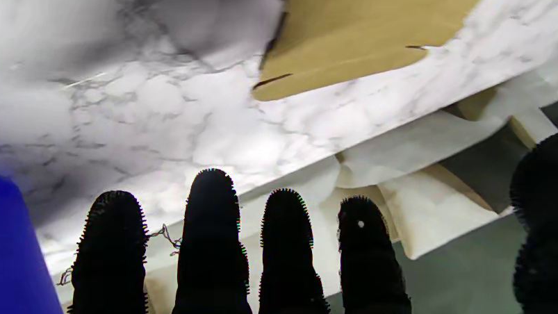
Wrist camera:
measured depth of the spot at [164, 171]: 0.29 metres.
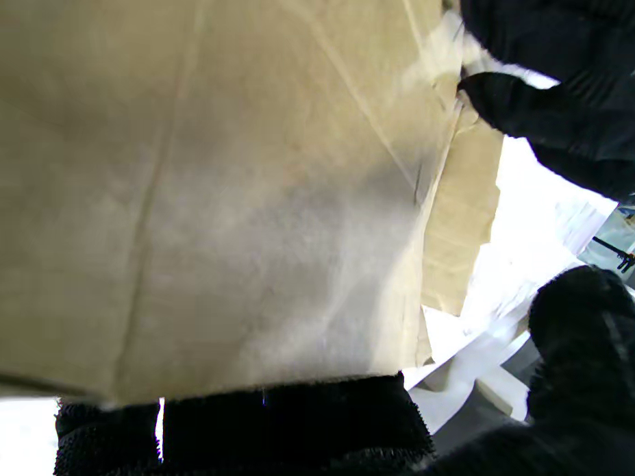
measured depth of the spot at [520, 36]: 0.10 metres.
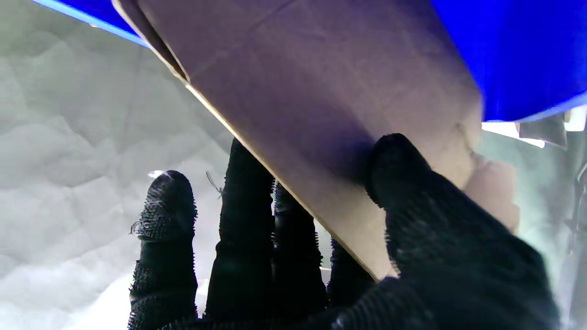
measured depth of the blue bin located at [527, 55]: 0.15 metres.
